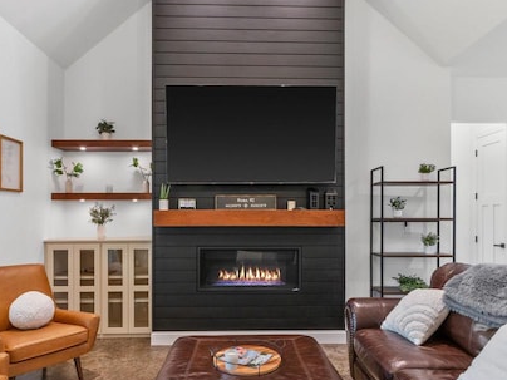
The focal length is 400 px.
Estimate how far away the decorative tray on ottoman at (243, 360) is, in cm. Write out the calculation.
Opposite edges: (212, 360), (281, 360)
Physical span ≈ 36.3 cm
Apparent span = 281 - 212 = 69 px
Distance from the camera = focal length · physical span / apparent span = 400 · 36.3 / 69 = 210.4 cm
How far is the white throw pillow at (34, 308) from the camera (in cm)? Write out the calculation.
Opposite edges: (8, 310), (55, 310)
Physical span ≈ 34.9 cm
Apparent span = 55 - 8 = 47 px
Distance from the camera = focal length · physical span / apparent span = 400 · 34.9 / 47 = 297.0 cm
